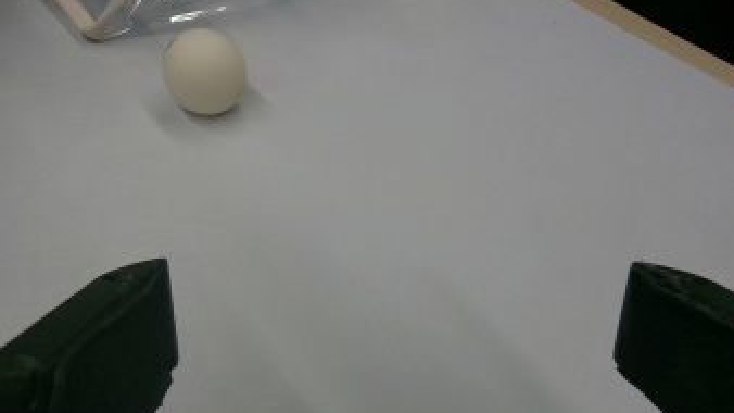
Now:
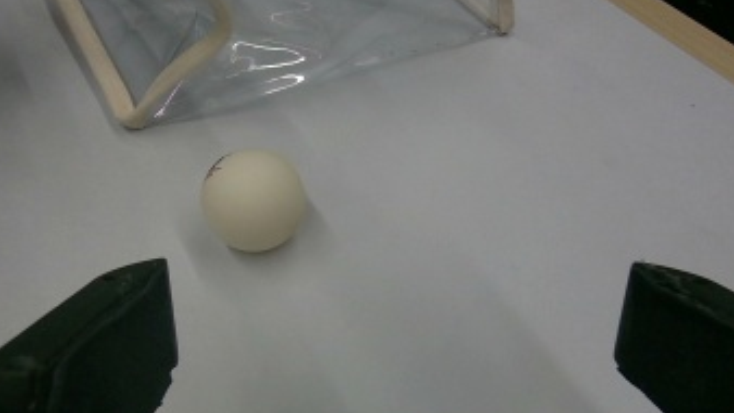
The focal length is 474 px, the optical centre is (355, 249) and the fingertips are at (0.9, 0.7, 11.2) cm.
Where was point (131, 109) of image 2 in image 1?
[91, 23]
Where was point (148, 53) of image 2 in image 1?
out of view
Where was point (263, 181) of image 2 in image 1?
[212, 52]
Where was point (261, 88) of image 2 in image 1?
[200, 10]
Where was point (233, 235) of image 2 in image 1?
[189, 100]
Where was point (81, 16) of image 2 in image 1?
out of view
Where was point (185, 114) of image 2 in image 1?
[138, 29]
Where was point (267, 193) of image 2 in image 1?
[216, 63]
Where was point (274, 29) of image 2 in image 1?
out of view
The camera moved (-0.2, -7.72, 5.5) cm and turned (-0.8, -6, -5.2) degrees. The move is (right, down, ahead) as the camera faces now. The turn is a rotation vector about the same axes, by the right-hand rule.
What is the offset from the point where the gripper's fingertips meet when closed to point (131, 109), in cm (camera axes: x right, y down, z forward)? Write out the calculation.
Same point in image 1: (91, 23)
Lens distortion: small
Corrected for the turn = (91, 23) rotated by (0.8, 6, 5.2) degrees = (172, 6)
Shift in y = 6 − 109 = -103 px
Pixels from centre = 6 − 249 = -243 px
Depth = (focal length × move down − pixels from centre × move ahead) / shift = (474 × (-7.72) − (-243) × 5.5) / (-103) = (-3659.28 − (-1336.5)) / (-103) = -2322.78 / (-103) = 22.6 cm
Right of the camera = (x − centre x) × depth / focal length = (131 − 355) × 22.6 / 474 = -10.7 cm
Down from the camera = (y − centre y) × depth / focal length = (109 − 249) × 22.6 / 474 = -6.7 cm
From the fingertips = (right, down, depth) − fingertips = (-10.7, -6.7, 22.6) − (0.9, 0.7, 11.2) = (-11.6, -7.4, 11.4) cm
Would closing now pinch that exact spot? no
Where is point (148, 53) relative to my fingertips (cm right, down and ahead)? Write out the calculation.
Same point in image 1: out of view, so can't triangulate
Estimated depth ≈ 25.9 cm
Right of the camera = (x − centre x) × depth / focal length = (148 − 355) × 25.9 / 474 = -11.3 cm
Down from the camera = (y − centre y) × depth / focal length = (53 − 249) × 25.9 / 474 = -10.7 cm
From the fingertips = (right, down, depth) − fingertips = (-11.3, -10.7, 25.9) − (0.9, 0.7, 11.2) = (-12.2, -11.4, 14.7) cm
Would closing now pinch that exact spot? no
